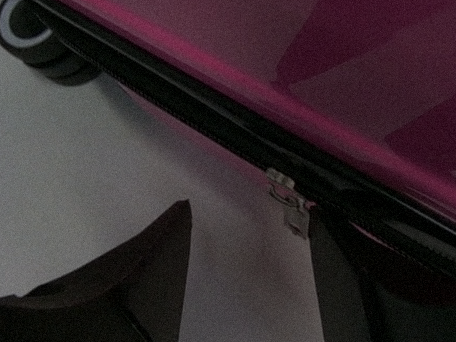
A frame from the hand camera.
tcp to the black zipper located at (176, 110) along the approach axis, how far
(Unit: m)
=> ~0.018m.
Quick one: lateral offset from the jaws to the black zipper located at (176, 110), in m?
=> Left by 0.024m.
